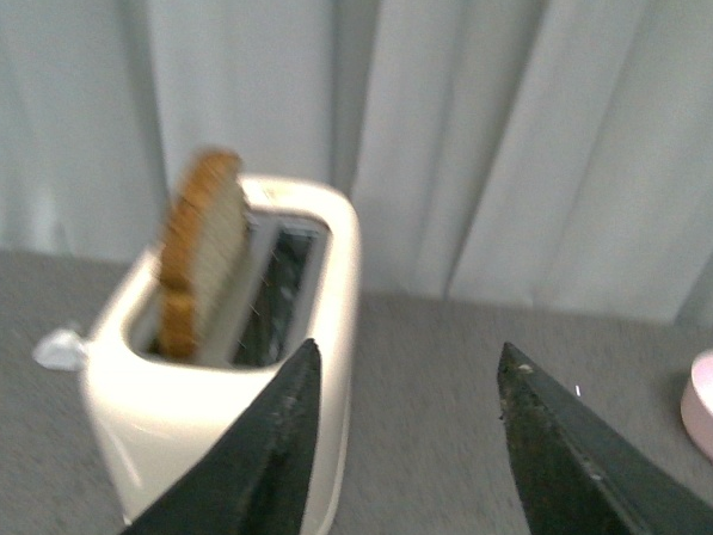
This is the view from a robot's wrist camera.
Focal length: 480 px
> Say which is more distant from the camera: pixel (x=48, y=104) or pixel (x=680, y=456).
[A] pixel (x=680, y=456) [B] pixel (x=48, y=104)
[B]
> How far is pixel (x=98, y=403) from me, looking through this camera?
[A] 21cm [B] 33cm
[A]
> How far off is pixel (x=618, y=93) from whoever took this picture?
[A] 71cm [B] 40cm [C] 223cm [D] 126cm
[B]
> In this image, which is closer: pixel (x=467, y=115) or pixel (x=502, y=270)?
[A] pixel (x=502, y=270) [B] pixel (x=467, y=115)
[B]
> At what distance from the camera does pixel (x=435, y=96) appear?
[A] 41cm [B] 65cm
[A]
